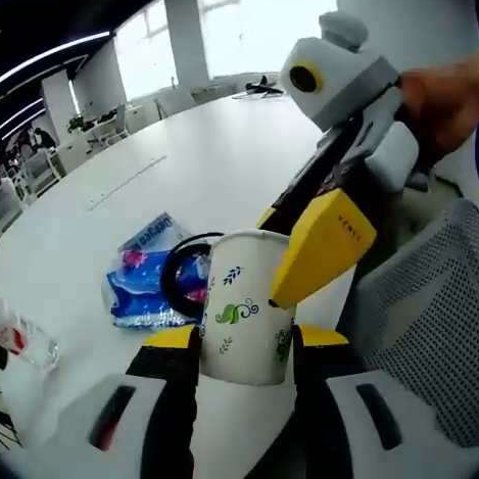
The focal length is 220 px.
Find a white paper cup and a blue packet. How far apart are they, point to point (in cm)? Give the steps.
White paper cup: at (242, 321), depth ≈ 9.4 cm
Blue packet: at (140, 285), depth ≈ 22.9 cm
Offset across the image ≈ 12.7 cm
Depth offset = 22.9 - 9.4 = 13.5 cm
Total distance = sqrt(offset across the image^2 + depth offset^2) = sqrt(12.7^2 + 13.5^2) = 18.5 cm
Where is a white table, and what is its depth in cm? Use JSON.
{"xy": [179, 163], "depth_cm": 53.7}
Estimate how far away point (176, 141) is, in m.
0.704
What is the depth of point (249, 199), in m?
0.374
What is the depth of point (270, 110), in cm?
90.4
